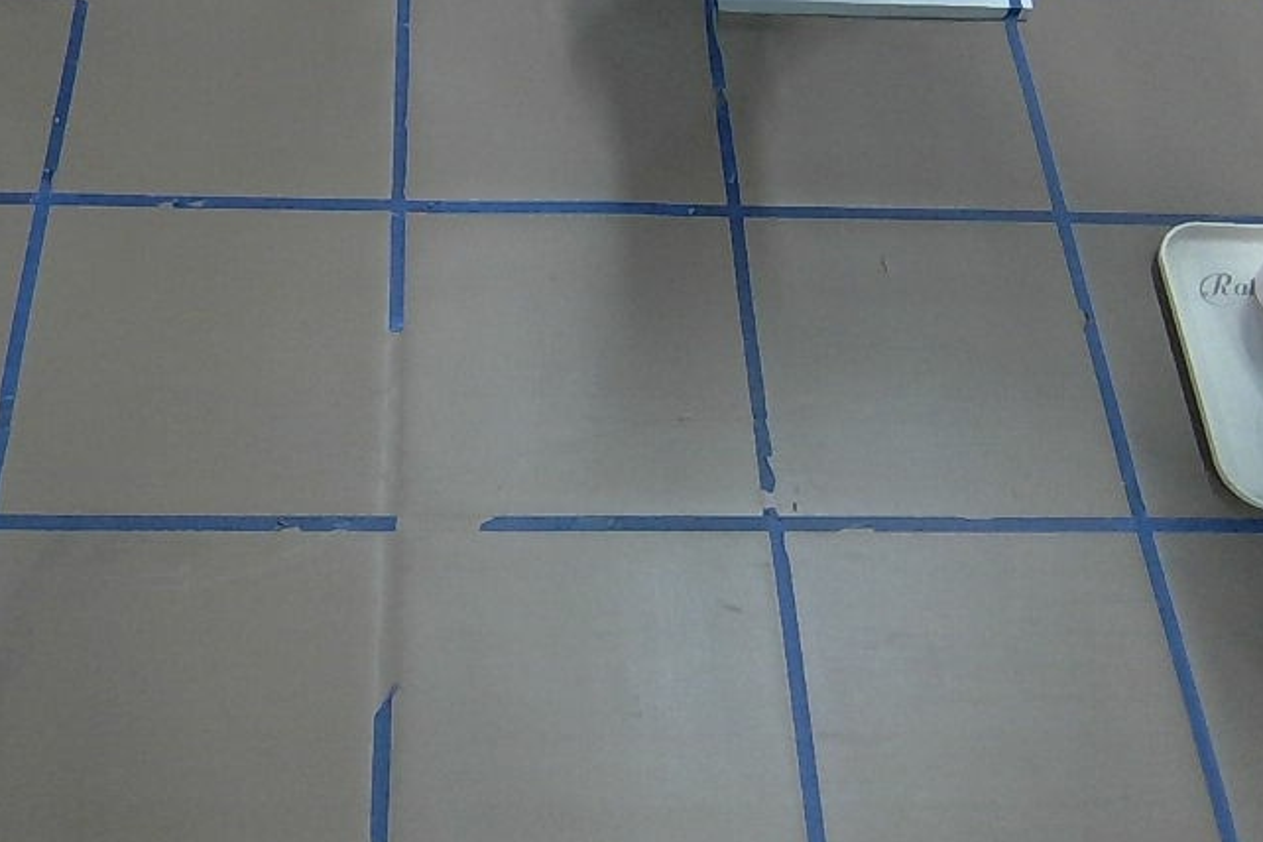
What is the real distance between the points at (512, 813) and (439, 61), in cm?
54.2
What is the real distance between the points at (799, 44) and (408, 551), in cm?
50.8
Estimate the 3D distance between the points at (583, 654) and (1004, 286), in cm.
40.2
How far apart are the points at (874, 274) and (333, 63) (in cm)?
42.5
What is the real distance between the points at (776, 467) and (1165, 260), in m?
0.340
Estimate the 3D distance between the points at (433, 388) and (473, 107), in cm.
23.7
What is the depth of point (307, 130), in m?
0.999
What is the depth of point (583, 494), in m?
0.867
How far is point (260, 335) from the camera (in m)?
0.913
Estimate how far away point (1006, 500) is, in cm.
87.6
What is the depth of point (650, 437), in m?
0.890
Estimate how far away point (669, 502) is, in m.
0.867
